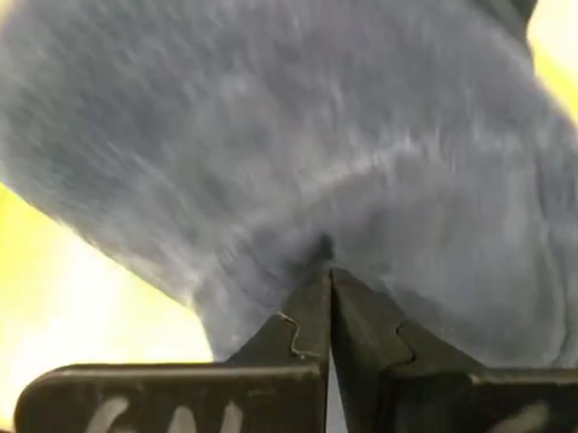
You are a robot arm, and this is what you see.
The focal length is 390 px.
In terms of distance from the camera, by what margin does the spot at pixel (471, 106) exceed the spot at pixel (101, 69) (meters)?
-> 0.03 meters
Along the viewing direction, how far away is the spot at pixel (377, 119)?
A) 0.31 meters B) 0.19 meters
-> B
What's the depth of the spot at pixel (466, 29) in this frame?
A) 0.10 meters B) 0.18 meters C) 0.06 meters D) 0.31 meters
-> B
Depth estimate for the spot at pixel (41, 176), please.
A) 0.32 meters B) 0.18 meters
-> B
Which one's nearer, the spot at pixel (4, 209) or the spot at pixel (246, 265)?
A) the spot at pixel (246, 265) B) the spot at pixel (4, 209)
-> A
